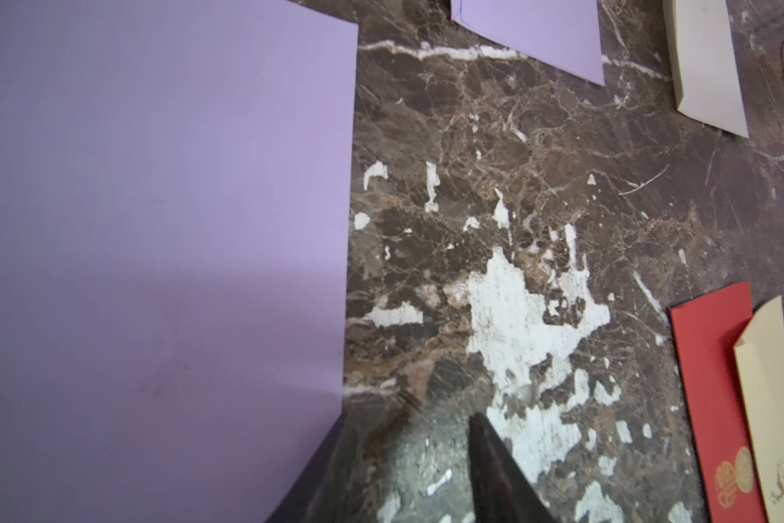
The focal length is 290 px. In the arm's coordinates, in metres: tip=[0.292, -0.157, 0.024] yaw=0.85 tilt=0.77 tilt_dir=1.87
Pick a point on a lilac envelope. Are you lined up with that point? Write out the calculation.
Lilac envelope: pixel (177, 112)
Going straight down, the gripper lands at: (397, 418)
Error right in the image ~ -0.073 m
Error up in the image ~ 0.090 m
Image right, in the arm's axes = (cos(yaw), sin(yaw)) = (cos(0.85), sin(0.85)) = (0.660, 0.751)
Image up, in the arm's axes = (-sin(yaw), cos(yaw)) = (-0.751, 0.660)
Move = error right * image right + error up * image up = -0.073 * (0.660, 0.751) + 0.090 * (-0.751, 0.660) = (-0.116, 0.005) m
Goal = tip + move = (0.292, -0.157) + (-0.116, 0.005) = (0.176, -0.152) m
Length of the move = sqrt((-0.116)**2 + 0.005**2) = 0.116 m
Lined up (within 0.02 m)? 0.116 >= 0.02, so no
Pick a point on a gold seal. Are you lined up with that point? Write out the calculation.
Gold seal: pixel (744, 469)
Going straight down, the gripper lands at: (397, 418)
Error right in the image ~ 0.250 m
Error up in the image ~ -0.062 m
Image right, in the arm's axes = (cos(yaw), sin(yaw)) = (cos(0.85), sin(0.85)) = (0.660, 0.751)
Image up, in the arm's axes = (-sin(yaw), cos(yaw)) = (-0.751, 0.660)
Move = error right * image right + error up * image up = 0.250 * (0.660, 0.751) + (-0.062) * (-0.751, 0.660) = (0.212, 0.147) m
Goal = tip + move = (0.292, -0.157) + (0.212, 0.147) = (0.504, -0.010) m
Length of the move = sqrt(0.212**2 + 0.147**2) = 0.258 m
Lined up (within 0.02 m)? 0.258 >= 0.02, so no
